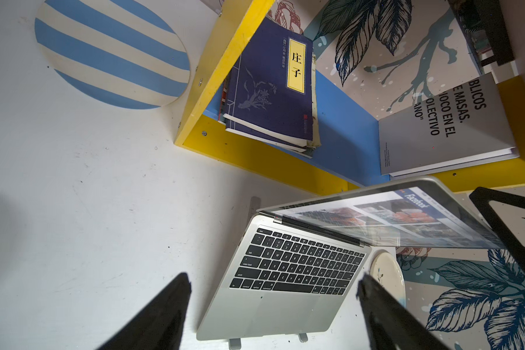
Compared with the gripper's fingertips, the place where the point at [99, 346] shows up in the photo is lower.
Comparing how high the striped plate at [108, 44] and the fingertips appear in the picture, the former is higher.
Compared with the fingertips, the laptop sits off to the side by 4 cm to the right.
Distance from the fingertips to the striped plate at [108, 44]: 44 cm.
